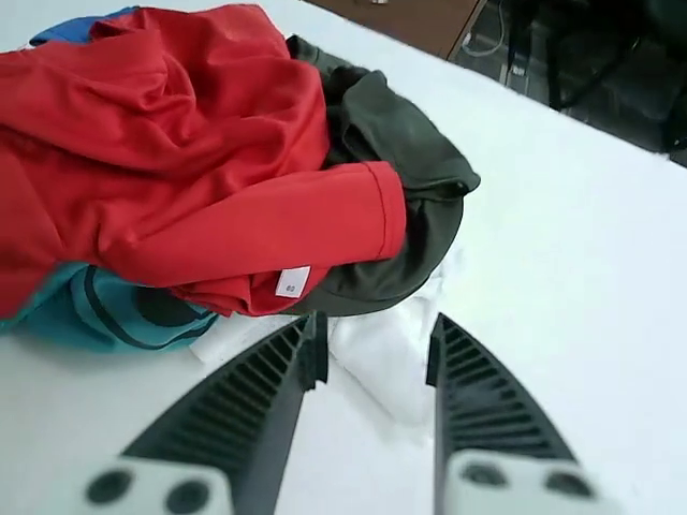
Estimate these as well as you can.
Query: Is pixel <581, 376> at less than 16 cm from the camera?
Result: No.
Query: For the log: distance between pixel <644, 114> and pixel <473, 93>, in centimeters?
Result: About 162.1 cm, straight-line.
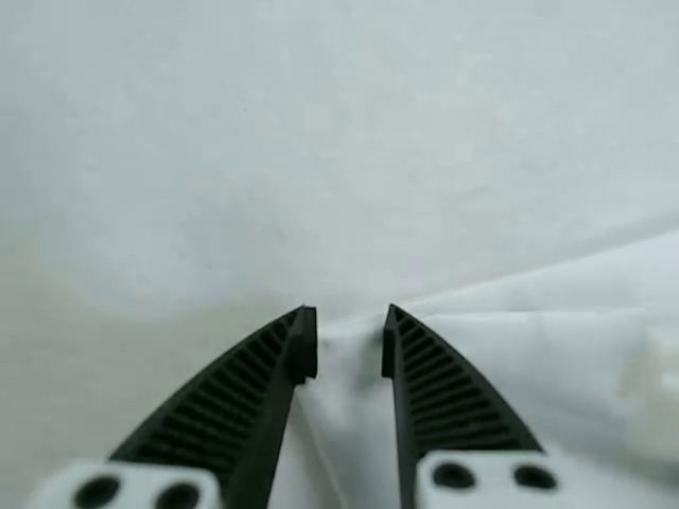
Query: Is pixel <41, 148> at less than 10 cm from the camera?
Result: No.
Query: For the log: distance between pixel <334, 285> and pixel <614, 23>, in centimeters?
Result: About 10.8 cm, straight-line.
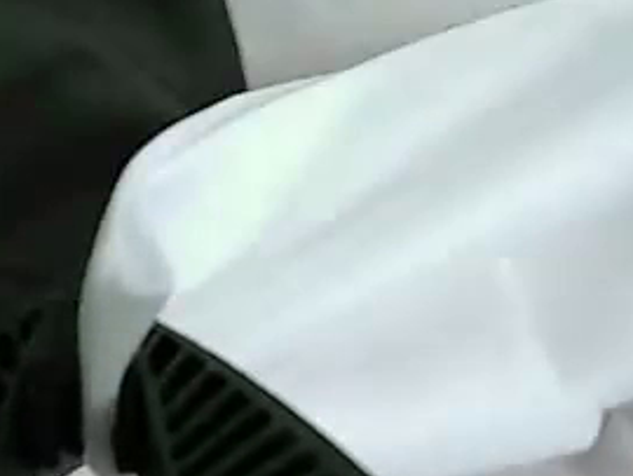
Query: Is pixel <8, 249> at less than 30 cm from the camera?
Result: Yes.
Query: For the log: distance between pixel <423, 76> and pixel <64, 73>, in centimeters?
Result: About 6.1 cm, straight-line.
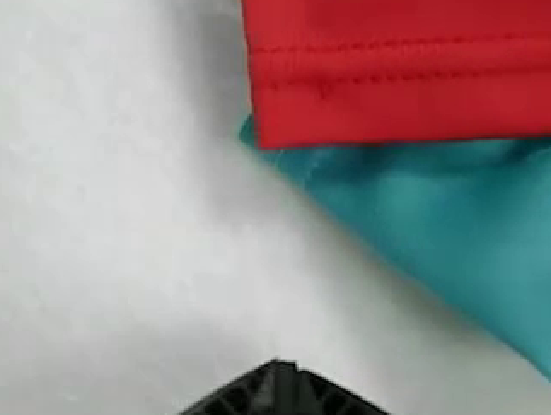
Query: Is pixel <444, 152> at less than 30 cm from the camera?
Result: Yes.
Query: For the log: distance between pixel <299, 267> and pixel <197, 53>, in centimeters?
Result: About 5.4 cm, straight-line.
